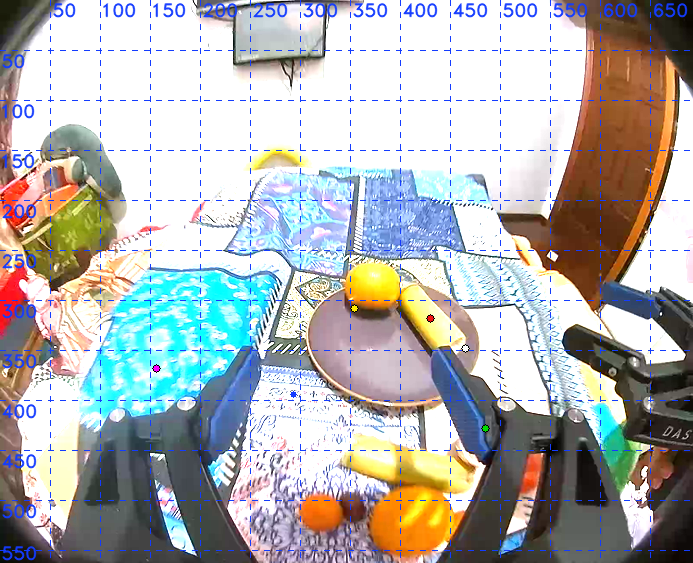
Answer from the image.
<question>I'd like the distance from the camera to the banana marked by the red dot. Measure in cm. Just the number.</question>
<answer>27.8</answer>
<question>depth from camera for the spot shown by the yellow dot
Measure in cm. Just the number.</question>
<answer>32.4</answer>
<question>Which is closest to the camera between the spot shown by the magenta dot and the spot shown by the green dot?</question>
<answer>spot shown by the green dot</answer>
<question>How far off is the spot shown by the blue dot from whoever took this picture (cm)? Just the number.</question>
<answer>23.8</answer>
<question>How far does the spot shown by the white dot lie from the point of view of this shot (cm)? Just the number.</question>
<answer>26.6</answer>
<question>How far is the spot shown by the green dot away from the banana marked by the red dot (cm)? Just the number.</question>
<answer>22.4</answer>
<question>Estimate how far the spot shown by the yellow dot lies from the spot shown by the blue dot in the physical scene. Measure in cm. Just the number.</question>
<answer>13.0</answer>
